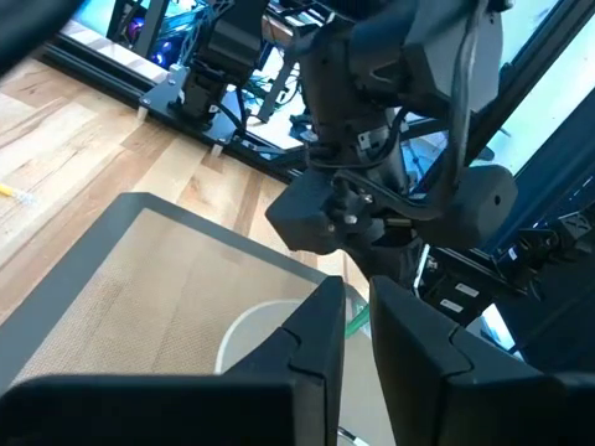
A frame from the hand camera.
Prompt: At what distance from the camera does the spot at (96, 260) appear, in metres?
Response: 0.346

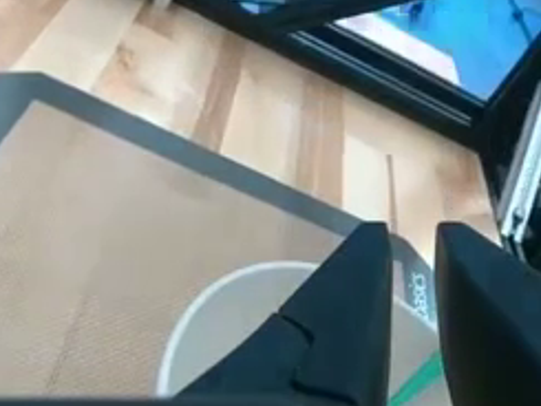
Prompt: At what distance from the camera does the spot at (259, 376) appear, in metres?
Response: 0.064

